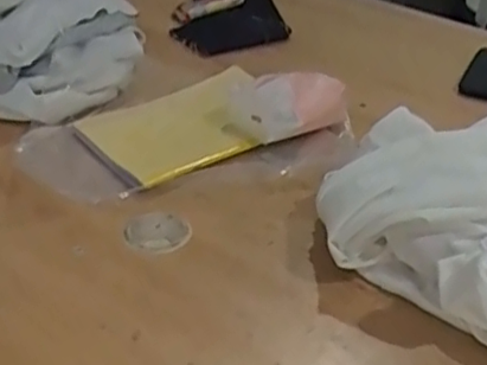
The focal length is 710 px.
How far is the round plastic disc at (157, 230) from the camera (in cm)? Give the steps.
Endpoints: (124, 232), (191, 232)
Actual span ~ 6.6 cm
Apparent span = 191 - 124 = 67 px
Distance from the camera = focal length * actual span / apparent span = 710 * 6.6 / 67 = 69.9 cm
